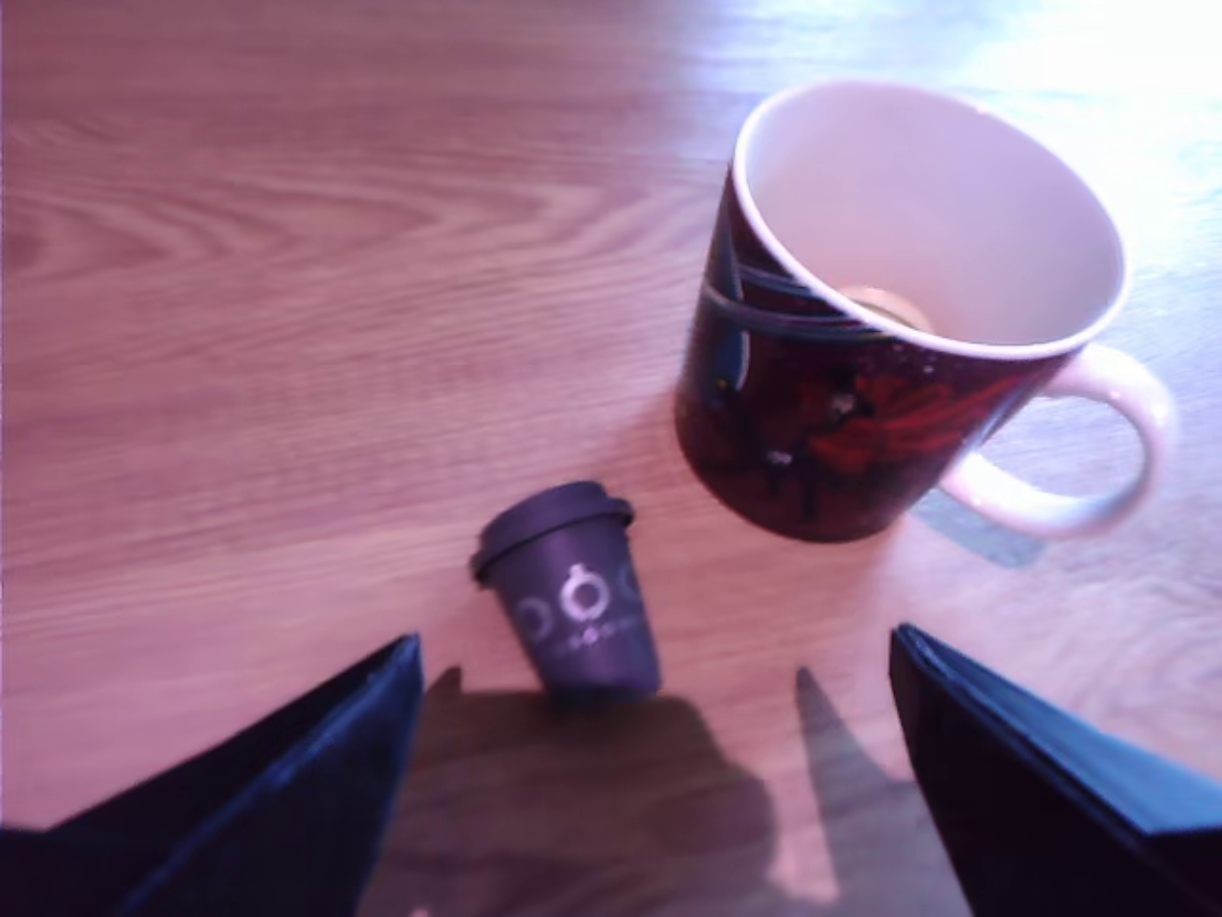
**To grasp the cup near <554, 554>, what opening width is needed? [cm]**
Around 2.6 cm across.

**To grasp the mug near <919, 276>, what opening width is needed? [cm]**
Around 8.2 cm across.

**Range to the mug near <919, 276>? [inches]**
It's 8.8 in away.

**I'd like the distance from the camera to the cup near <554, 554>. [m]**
0.163 m or so.

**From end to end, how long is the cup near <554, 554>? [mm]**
41 mm end to end.

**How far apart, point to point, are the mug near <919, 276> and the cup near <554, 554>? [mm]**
I get 127 mm.

